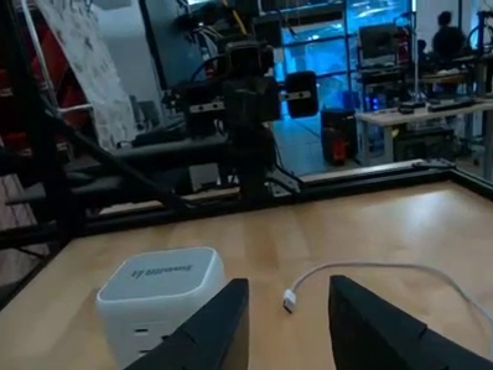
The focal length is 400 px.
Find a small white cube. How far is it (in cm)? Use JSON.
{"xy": [165, 282], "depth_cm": 20.8}
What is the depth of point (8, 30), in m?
0.63
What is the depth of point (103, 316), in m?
0.20
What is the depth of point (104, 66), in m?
2.56
